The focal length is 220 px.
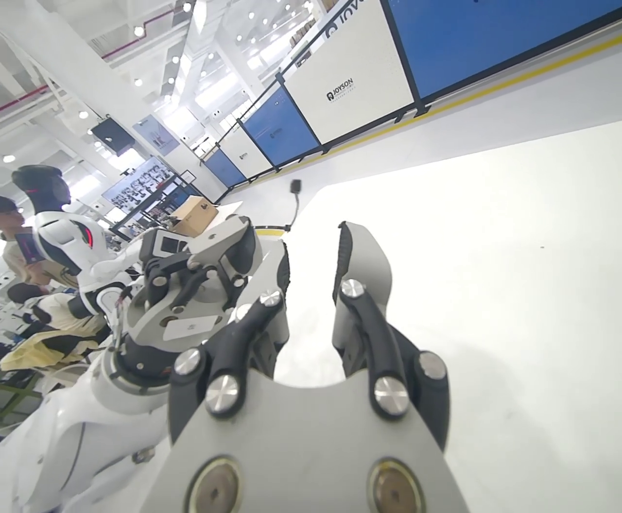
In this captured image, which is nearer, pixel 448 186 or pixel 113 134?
pixel 448 186

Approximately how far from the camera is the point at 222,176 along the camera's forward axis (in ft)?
15.88

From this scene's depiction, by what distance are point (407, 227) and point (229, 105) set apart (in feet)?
20.05

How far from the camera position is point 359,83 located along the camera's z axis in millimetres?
2299

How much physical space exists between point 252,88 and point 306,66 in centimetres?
313.4

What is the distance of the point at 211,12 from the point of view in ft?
12.54

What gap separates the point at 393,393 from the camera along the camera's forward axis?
5.7cm

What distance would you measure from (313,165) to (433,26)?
1823 millimetres

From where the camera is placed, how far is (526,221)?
0.28 metres

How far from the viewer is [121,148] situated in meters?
3.64

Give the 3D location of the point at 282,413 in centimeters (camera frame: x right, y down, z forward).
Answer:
(-1.1, 4.5, 5.6)

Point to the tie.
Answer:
(273, 226)

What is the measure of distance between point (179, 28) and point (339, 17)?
3971 mm

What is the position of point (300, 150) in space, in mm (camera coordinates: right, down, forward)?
(-399, -1431, 3429)

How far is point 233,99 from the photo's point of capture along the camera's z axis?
499.3 cm

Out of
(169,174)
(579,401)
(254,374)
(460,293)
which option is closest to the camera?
(254,374)

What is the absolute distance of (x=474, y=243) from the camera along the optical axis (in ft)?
0.98

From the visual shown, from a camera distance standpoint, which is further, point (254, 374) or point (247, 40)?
point (247, 40)
